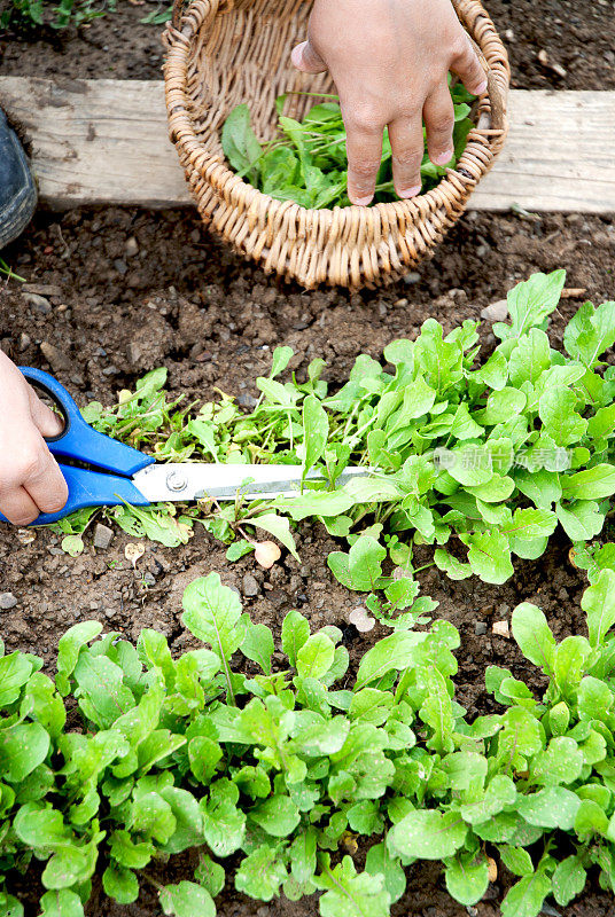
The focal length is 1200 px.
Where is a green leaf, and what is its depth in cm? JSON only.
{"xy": [213, 618], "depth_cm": 52.8}
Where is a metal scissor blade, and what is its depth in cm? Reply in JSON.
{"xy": [224, 480], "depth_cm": 59.7}
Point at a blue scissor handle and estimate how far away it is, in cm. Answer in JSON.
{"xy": [85, 435], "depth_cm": 60.0}
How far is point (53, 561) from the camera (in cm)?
59.7
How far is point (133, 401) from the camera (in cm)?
64.6
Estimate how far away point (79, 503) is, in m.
0.589
